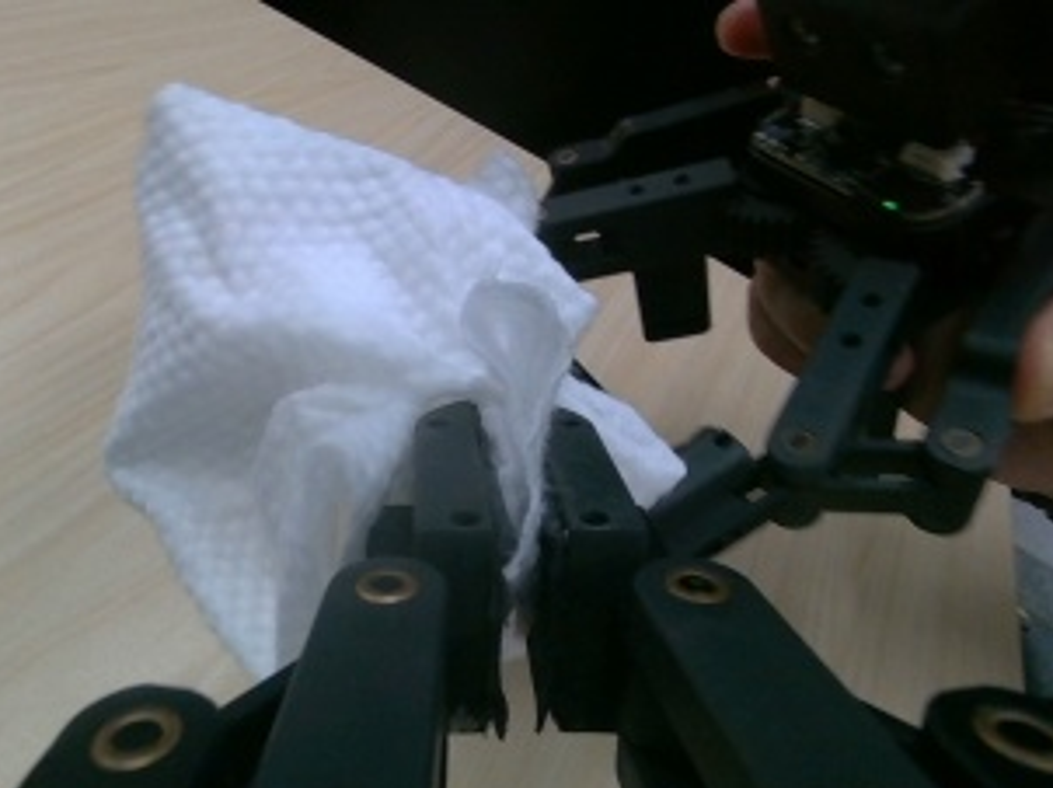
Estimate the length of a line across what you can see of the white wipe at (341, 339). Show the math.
Physical size ≈ 8.1 cm
Opposite edges: (110, 470), (532, 231)
Size in the image = sqrt((532 - 110)^2 + (470 - 231)^2) = 485 px
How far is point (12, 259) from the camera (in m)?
0.272
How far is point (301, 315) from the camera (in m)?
0.102
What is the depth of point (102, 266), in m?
0.283
